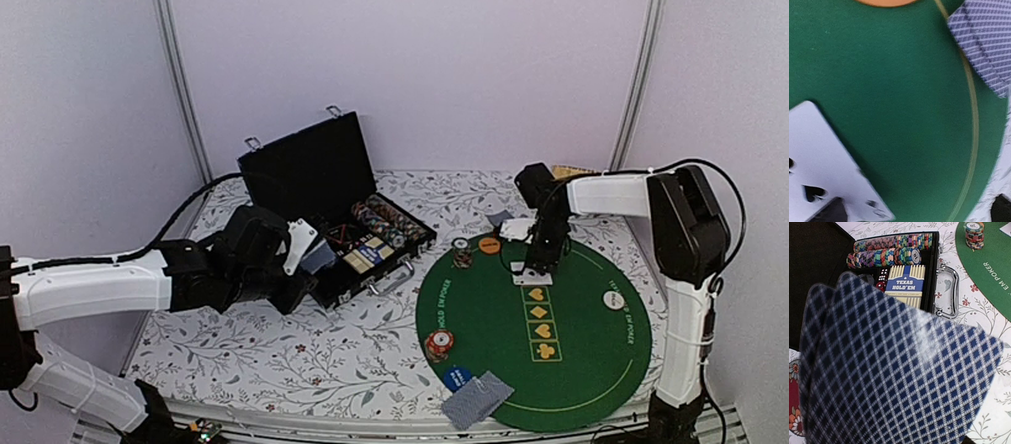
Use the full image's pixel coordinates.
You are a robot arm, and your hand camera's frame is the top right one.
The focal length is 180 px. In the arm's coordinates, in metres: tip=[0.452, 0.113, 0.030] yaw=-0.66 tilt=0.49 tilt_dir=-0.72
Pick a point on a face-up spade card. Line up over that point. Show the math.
Face-up spade card: pixel (802, 164)
Going straight down, the gripper lands at: (903, 184)
Error right in the image: about -0.050 m
Error up in the image: about 0.037 m
Image right, in the arm's axes = (cos(yaw), sin(yaw)) = (cos(-0.66), sin(-0.66)) = (0.790, -0.613)
Image up, in the arm's axes = (-sin(yaw), cos(yaw)) = (0.613, 0.790)
Move = error right * image right + error up * image up = -0.050 * (0.790, -0.613) + 0.037 * (0.613, 0.790) = (-0.017, 0.060) m
Goal = tip + move = (0.452, 0.113) + (-0.017, 0.060) = (0.435, 0.173) m
Distance to move = sqrt((-0.017)^2 + 0.060^2) = 0.062 m
Lined up before the move (within 0.02 m)? 0.062 >= 0.02, so no
